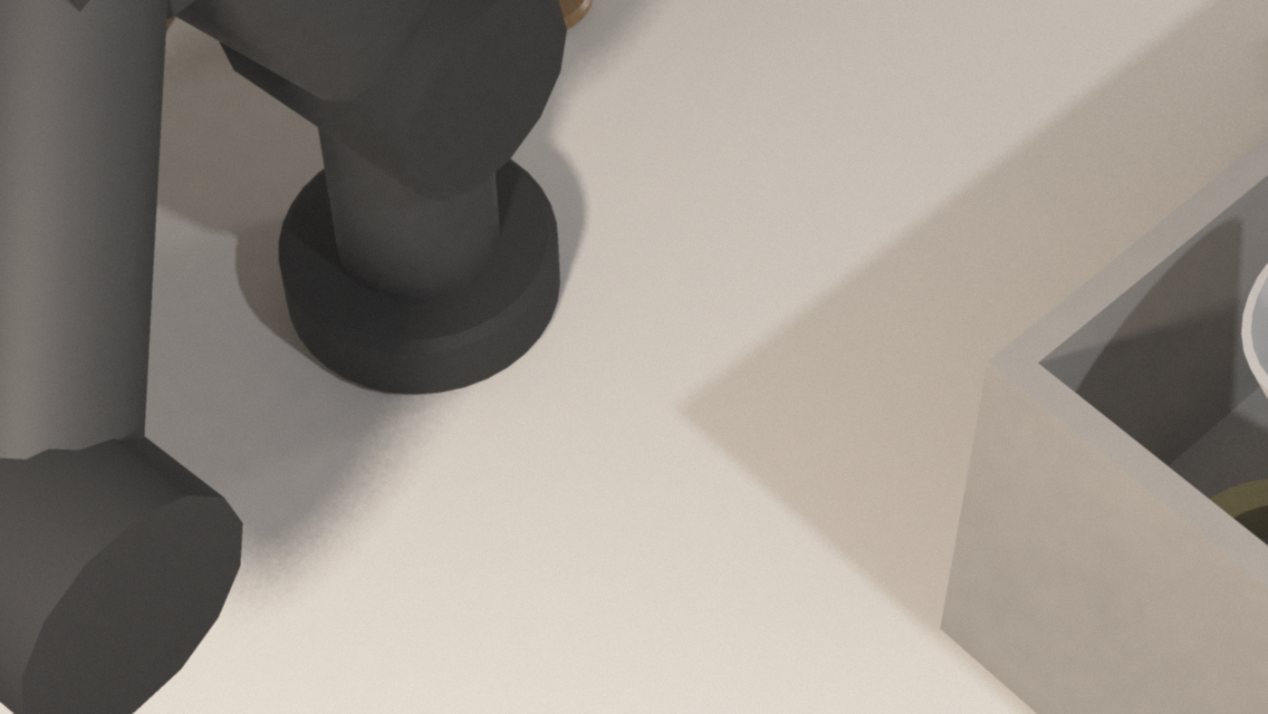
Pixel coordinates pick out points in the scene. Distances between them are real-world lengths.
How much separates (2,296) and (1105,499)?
0.345m

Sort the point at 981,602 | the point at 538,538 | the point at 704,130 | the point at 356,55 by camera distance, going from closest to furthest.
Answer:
the point at 356,55 < the point at 981,602 < the point at 538,538 < the point at 704,130

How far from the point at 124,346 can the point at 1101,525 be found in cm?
31.4

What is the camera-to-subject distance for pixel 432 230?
968 millimetres

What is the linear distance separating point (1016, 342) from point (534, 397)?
25.6 cm

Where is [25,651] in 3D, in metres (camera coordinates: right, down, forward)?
(-0.167, 0.081, 0.698)

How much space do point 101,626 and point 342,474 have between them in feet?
0.916

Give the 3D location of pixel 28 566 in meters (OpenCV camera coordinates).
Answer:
(-0.166, 0.058, 0.699)

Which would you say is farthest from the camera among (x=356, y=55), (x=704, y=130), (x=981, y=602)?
(x=704, y=130)

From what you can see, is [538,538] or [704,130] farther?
[704,130]

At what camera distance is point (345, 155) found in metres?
0.939

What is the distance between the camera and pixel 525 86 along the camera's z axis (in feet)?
3.038

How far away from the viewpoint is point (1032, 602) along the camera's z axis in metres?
0.884

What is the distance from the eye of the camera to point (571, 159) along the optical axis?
108.8cm

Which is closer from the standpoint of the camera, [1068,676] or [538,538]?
[1068,676]

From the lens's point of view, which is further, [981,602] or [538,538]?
[538,538]

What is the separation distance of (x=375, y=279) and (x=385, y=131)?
4.74 inches

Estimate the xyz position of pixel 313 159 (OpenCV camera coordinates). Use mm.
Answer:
(-137, -84, 1089)

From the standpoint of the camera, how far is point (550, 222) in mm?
1024

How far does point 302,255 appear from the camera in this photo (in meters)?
1.014

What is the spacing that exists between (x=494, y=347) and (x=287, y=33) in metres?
0.213

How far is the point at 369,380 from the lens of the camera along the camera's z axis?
100.9 cm

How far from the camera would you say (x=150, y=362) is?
1026 mm
